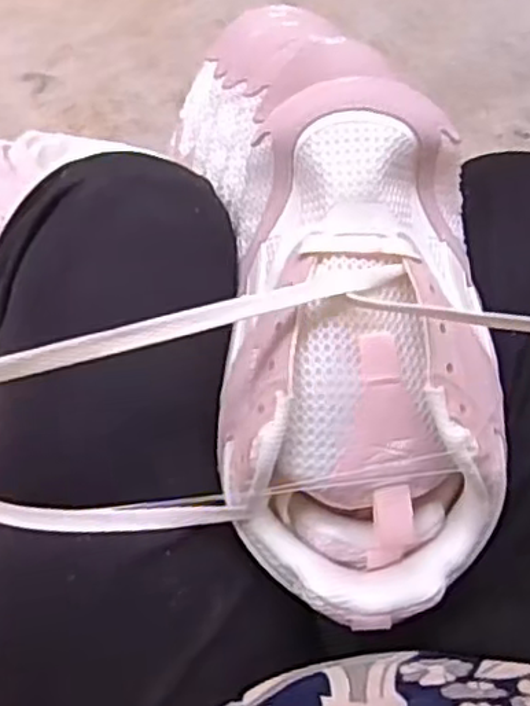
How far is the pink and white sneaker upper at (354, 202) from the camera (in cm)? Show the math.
Opposite edges: (291, 5), (381, 630)
Actual span ~ 29.0 cm
Apparent span = sqrt((381 - 291)**2 + (630 - 5)**2) = 631 px
Focal length ~ 820 px
Depth = focal length * actual span / apparent span = 820 * 29.0 / 631 = 37.7 cm
